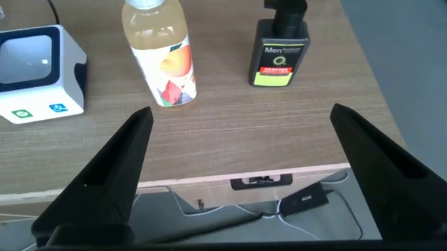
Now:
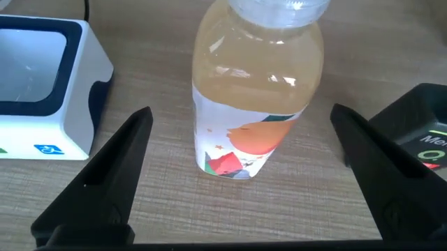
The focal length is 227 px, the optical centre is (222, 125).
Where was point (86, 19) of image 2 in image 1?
[56, 25]
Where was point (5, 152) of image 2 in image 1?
[32, 115]
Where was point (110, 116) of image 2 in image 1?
[91, 86]
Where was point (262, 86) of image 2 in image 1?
[159, 34]
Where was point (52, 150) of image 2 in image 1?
[60, 108]
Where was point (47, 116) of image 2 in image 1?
[53, 84]
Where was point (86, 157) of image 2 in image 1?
[82, 111]
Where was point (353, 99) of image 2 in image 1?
hidden
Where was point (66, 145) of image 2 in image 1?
[68, 102]
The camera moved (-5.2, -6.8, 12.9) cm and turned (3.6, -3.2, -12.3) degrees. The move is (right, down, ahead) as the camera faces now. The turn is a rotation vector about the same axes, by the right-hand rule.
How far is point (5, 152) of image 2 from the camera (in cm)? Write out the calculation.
Same point in image 1: (32, 115)
Lens distortion: small
Corrected for the turn = (32, 115) rotated by (-3.6, 3.2, 12.3) degrees = (58, 92)
Disparity in y = 92 - 152 = -60 px
Pixels from centre = 92 - 125 = -33 px
Depth = (focal length * move down - pixels from centre * move ahead) / disparity = (227 * (-6.8) - (-33) * 12.9) / (-60) = (-1543.6 - (-425.7)) / (-60) = -1117.9 / (-60) = 18.6 cm
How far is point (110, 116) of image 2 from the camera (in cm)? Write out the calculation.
Same point in image 1: (91, 86)
Lens distortion: small
Corrected for the turn = (91, 86) rotated by (-3.6, 3.2, 12.3) degrees = (118, 77)
Disparity in y = 77 - 116 = -39 px
Pixels from centre = 77 - 125 = -48 px
Depth = (focal length * move down - pixels from centre * move ahead) / disparity = (227 * (-6.8) - (-48) * 12.9) / (-39) = (-1543.6 - (-619.2)) / (-39) = -924.4 / (-39) = 23.7 cm
